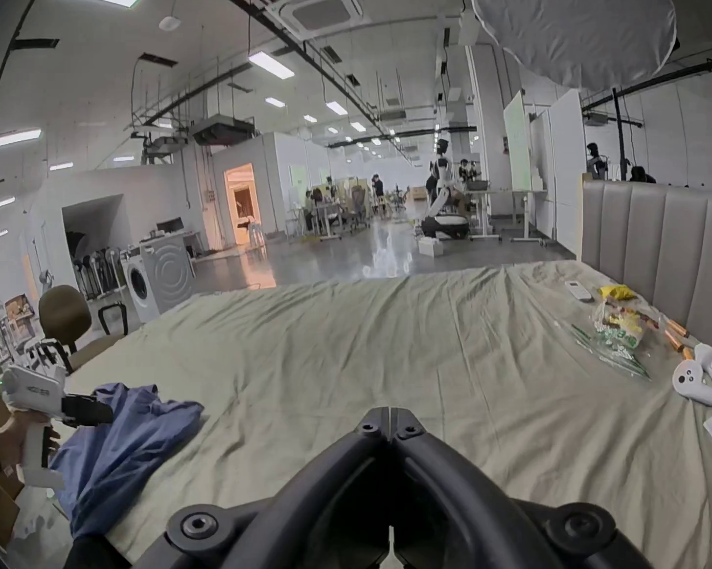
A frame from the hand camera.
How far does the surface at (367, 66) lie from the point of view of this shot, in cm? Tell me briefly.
Looks like 647 centimeters.
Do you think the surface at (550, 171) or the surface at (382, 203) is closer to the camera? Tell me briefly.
Going with the surface at (550, 171).
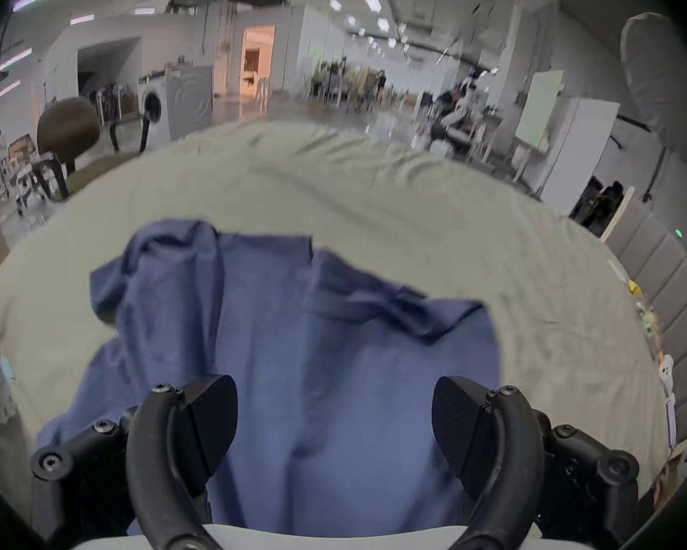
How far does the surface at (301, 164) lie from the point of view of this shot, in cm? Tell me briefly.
Looks like 48 centimeters.
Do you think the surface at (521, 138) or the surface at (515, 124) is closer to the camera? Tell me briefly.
Going with the surface at (521, 138).
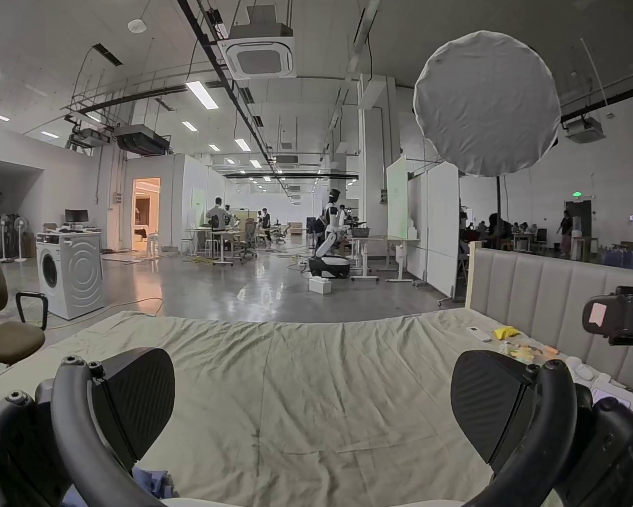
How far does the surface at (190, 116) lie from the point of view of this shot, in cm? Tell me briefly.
Looks like 669 centimeters.
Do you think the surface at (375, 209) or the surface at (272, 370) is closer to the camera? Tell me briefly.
Going with the surface at (272, 370).
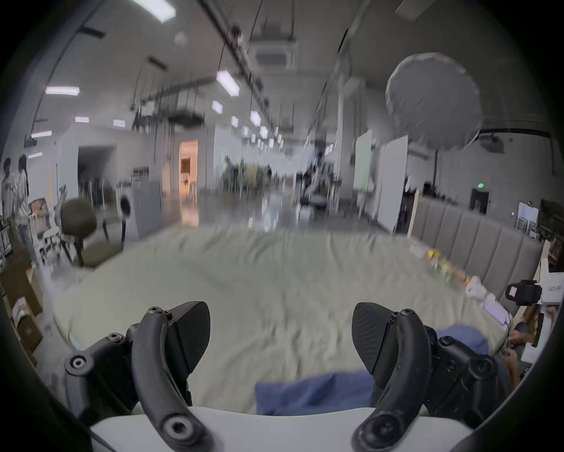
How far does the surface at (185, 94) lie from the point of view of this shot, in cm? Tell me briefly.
Looks like 493 centimeters.
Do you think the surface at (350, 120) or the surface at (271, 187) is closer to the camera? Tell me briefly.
Going with the surface at (350, 120).
